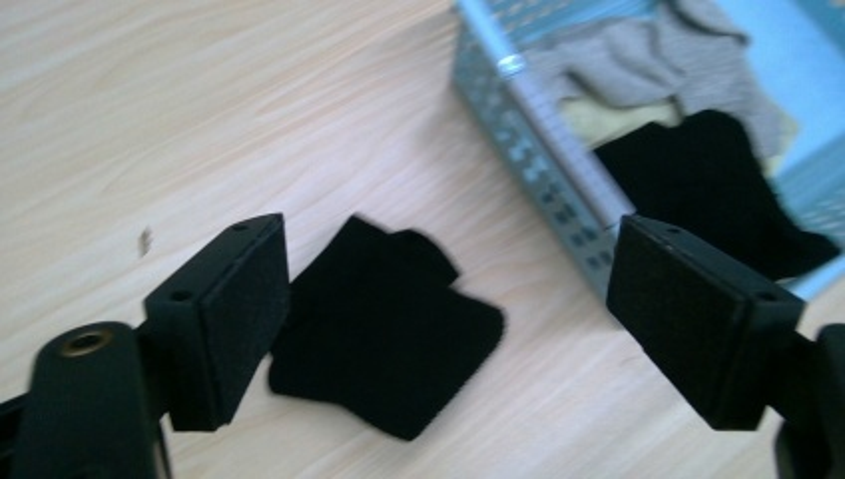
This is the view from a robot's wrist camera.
Question: Determine the physical width of the black sock. Use centimetres.
Answer: 10.5 cm

Question: Which one is less deep in the scene, the black sock or the blue basket?
Answer: The blue basket

